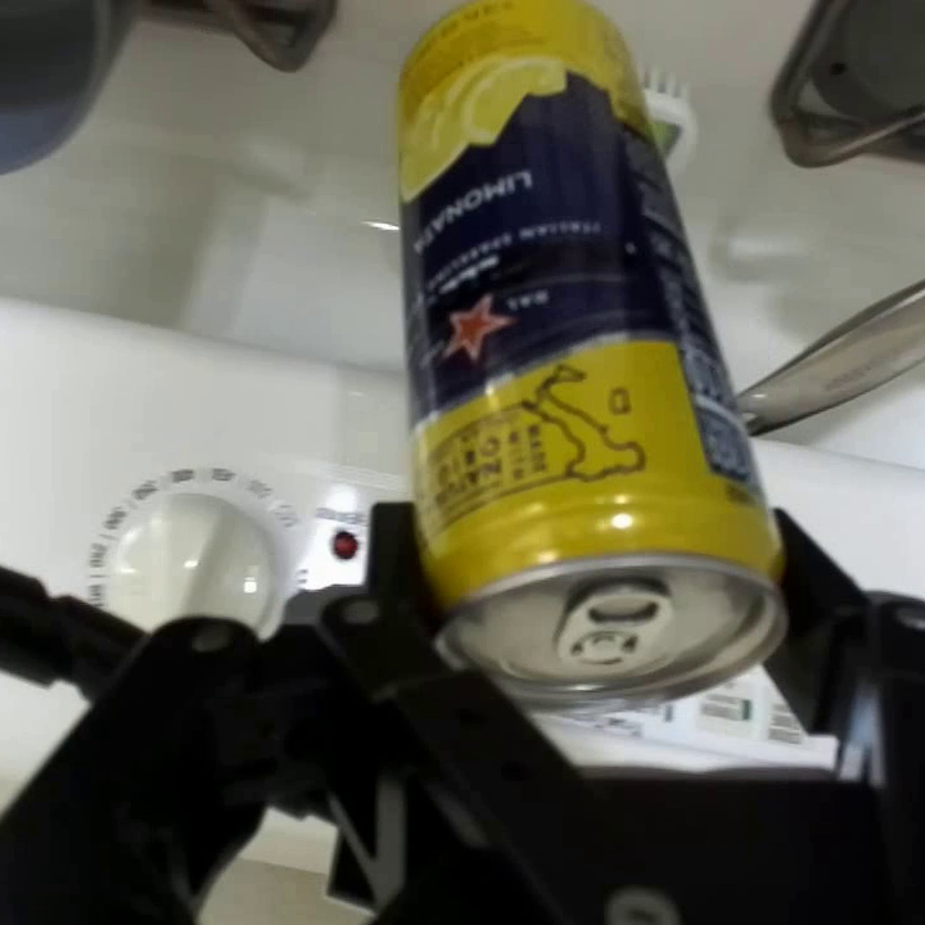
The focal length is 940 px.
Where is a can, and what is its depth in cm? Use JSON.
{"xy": [595, 524], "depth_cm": 13.1}
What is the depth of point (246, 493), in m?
0.31
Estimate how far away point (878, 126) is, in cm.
35.9
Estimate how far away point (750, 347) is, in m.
0.41
